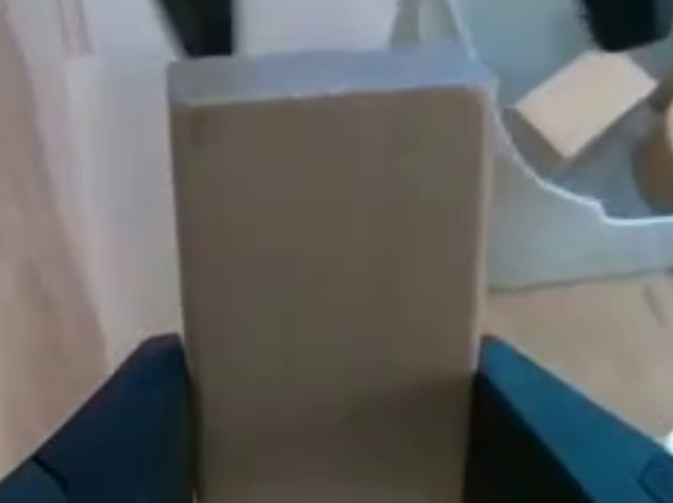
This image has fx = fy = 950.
**Could a parallel gripper set to 18 mm close around the plain light wood block at pixel (x=574, y=106)?**
No.

**Where along the depth axis is the plain light wood block at pixel (x=574, y=106), counting from the camera? A rough figure will do. Reply in plain English.**
Its depth is about 379 mm.

